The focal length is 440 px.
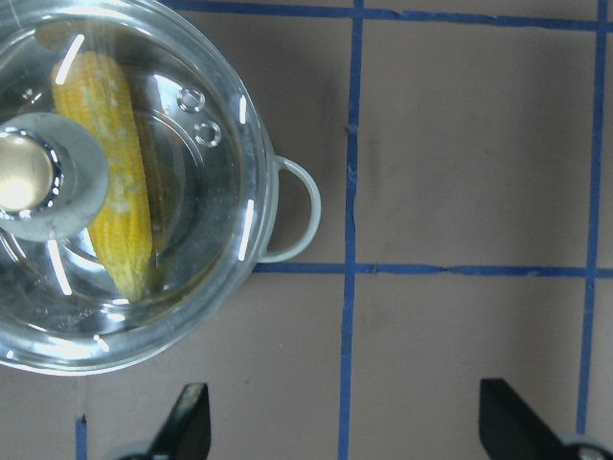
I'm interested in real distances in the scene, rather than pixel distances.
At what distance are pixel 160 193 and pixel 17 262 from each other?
11.3cm

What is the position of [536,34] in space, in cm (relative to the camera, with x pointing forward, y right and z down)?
(41.5, 21.1, -18.2)

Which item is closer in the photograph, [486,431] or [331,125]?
[486,431]

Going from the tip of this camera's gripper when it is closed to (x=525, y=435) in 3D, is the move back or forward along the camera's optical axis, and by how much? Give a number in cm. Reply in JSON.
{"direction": "back", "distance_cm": 4.6}

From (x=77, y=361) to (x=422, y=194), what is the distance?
1.016ft

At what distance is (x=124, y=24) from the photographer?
0.276 metres

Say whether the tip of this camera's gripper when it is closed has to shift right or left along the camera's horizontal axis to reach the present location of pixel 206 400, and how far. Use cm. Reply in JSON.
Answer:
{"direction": "left", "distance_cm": 4.5}

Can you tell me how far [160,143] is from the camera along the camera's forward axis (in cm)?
36.2

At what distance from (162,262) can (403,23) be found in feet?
0.991

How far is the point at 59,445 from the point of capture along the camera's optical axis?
1.335ft

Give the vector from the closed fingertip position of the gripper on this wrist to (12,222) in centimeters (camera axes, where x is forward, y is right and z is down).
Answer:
(6.7, -16.5, -6.2)

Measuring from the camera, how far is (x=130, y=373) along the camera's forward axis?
408mm

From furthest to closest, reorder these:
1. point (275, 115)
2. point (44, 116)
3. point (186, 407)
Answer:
point (275, 115) > point (44, 116) > point (186, 407)

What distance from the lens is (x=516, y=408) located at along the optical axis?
4.85 inches

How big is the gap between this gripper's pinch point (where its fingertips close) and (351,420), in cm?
29.0

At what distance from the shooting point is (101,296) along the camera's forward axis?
0.342 meters

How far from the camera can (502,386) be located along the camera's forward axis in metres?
0.137

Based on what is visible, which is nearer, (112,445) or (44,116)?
(44,116)

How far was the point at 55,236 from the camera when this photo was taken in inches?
9.40

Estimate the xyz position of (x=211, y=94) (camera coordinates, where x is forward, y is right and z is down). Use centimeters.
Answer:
(28.6, -6.5, -8.6)

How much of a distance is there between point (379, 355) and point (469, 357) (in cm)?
8.7

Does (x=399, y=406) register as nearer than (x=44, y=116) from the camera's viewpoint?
No

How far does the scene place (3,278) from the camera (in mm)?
298

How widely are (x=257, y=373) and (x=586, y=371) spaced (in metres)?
0.321

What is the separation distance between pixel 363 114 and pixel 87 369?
0.986 ft

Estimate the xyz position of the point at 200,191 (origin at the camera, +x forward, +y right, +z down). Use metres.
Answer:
(0.366, -0.092, -0.030)

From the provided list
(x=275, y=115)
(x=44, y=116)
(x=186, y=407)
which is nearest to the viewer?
(x=186, y=407)
